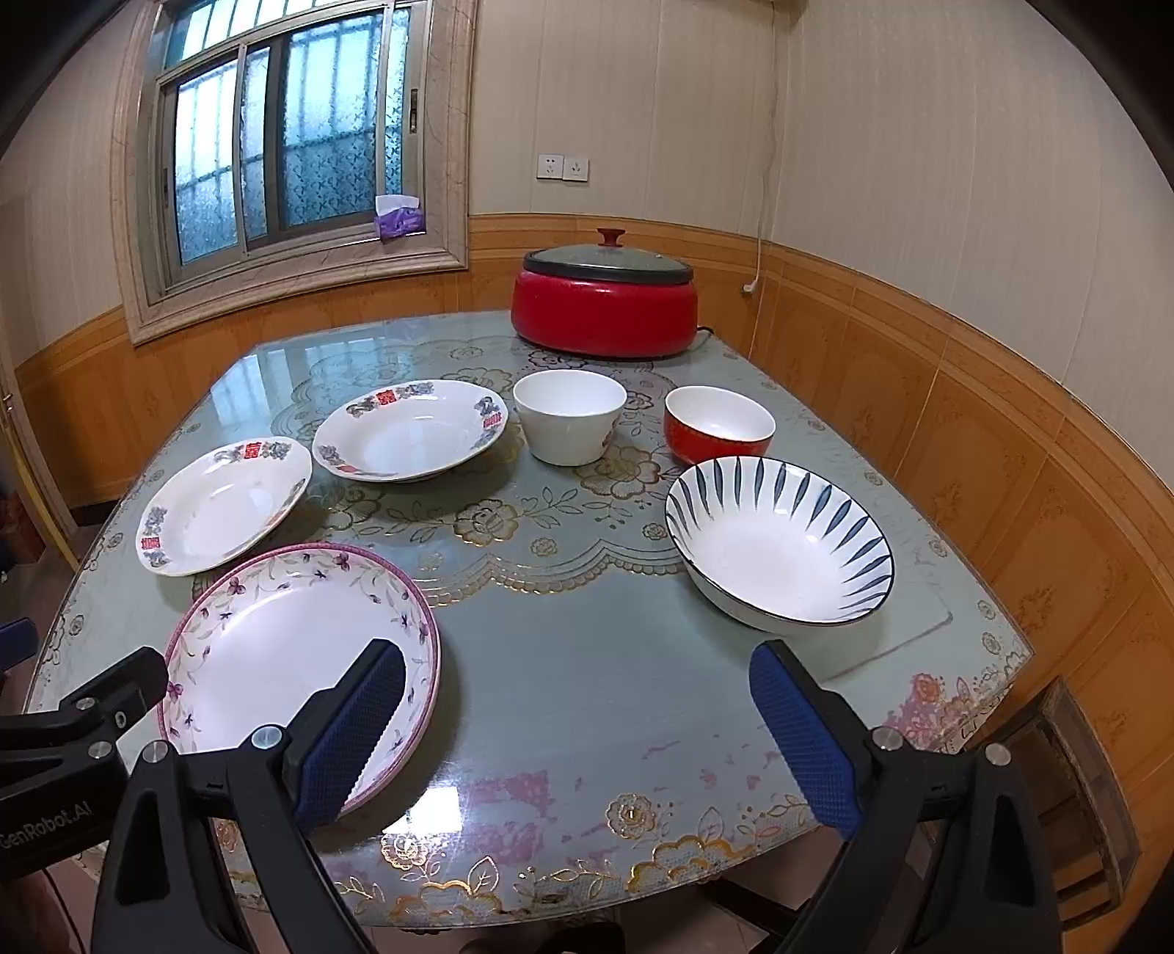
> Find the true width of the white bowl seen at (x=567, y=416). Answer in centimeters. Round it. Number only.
9
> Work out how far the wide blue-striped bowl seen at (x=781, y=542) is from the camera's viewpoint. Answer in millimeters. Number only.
342
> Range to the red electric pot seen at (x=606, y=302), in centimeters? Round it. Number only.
59
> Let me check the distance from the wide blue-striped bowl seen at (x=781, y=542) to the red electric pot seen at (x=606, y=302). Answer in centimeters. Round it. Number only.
43
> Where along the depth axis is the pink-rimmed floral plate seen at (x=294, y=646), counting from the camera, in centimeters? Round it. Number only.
24
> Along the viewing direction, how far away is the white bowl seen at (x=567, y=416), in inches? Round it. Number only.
15
